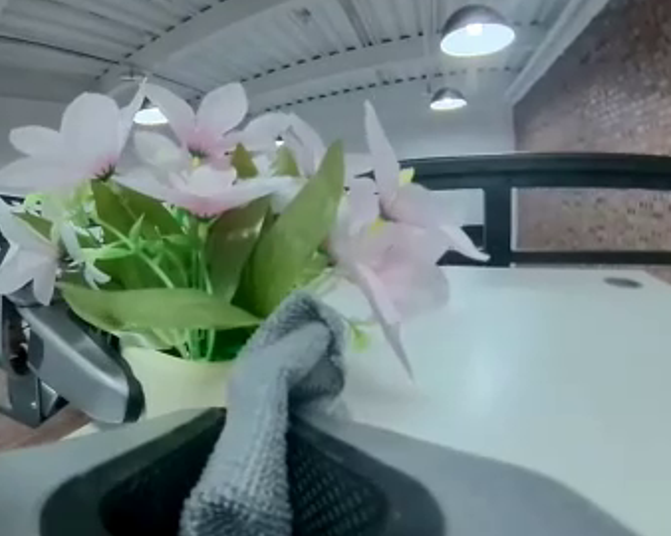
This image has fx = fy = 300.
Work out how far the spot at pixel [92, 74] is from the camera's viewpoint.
2.69 m
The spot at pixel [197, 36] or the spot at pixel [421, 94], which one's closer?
The spot at pixel [197, 36]
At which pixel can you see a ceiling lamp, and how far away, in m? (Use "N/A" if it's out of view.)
[477, 34], 1.67 m
